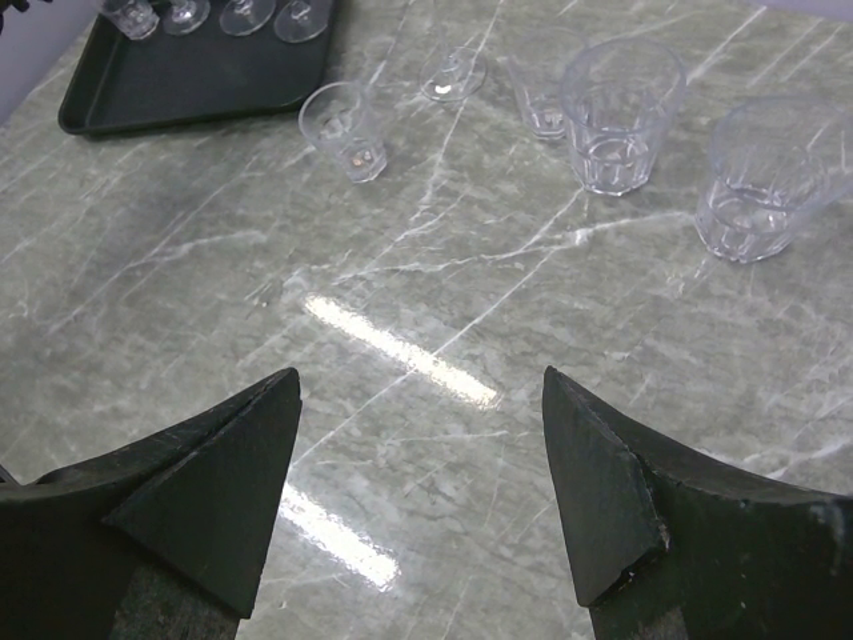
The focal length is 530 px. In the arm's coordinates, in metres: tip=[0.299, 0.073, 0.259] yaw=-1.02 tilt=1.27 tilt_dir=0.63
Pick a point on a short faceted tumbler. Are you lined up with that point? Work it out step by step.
Short faceted tumbler: at (623, 87)
Where the gripper would land, going straight down: (517, 470)
Offset right in the picture ≈ 0.110 m
Offset up in the picture ≈ 0.320 m
Picture right, in the arm's axes = (cos(yaw), sin(yaw)) = (cos(-1.02), sin(-1.02)) = (0.523, -0.852)
Picture up, in the arm's axes = (-sin(yaw), cos(yaw)) = (0.852, 0.523)
Move = offset right * picture right + offset up * picture up = 0.110 * (0.523, -0.852) + 0.320 * (0.852, 0.523) = (0.330, 0.074) m
Goal = tip + move = (0.299, 0.073) + (0.330, 0.074) = (0.629, 0.147) m
Length of the move = sqrt(0.330^2 + 0.074^2) = 0.338 m
Lined up (within 0.02 m)? 0.338 >= 0.02, so no
